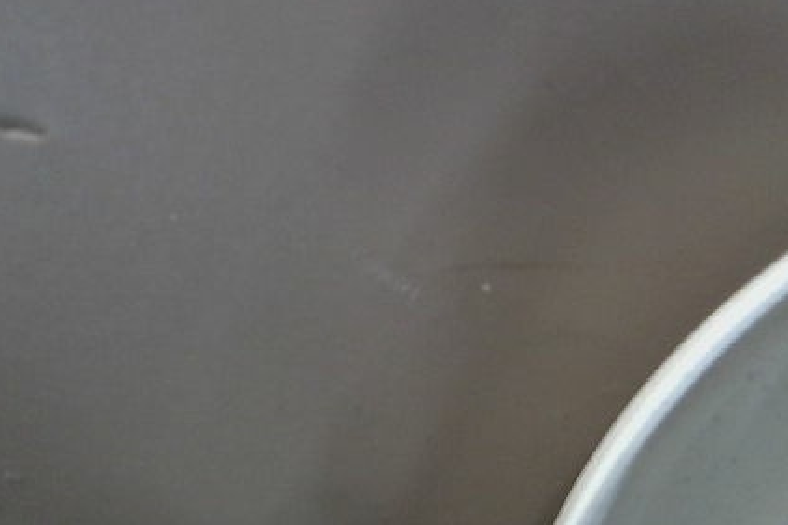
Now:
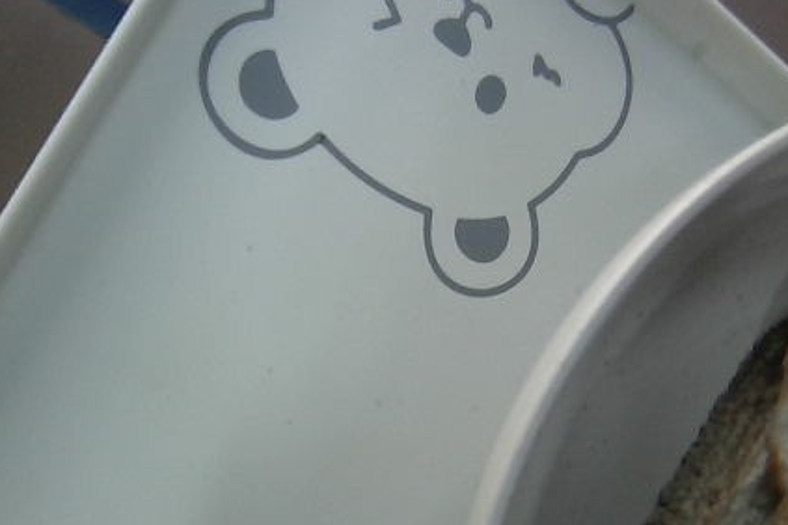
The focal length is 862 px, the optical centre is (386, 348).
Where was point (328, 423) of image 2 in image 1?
out of view
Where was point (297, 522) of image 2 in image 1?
out of view
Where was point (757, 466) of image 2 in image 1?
moved
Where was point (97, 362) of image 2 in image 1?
out of view
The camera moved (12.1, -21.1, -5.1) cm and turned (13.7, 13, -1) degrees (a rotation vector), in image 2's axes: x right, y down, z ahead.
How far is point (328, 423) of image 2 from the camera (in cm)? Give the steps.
Match in image 1: out of view, so can't triangulate
Depth by eye ≈ 22.6 cm
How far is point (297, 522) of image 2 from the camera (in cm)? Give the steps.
Match in image 1: out of view, so can't triangulate
Depth by eye ≈ 22.4 cm
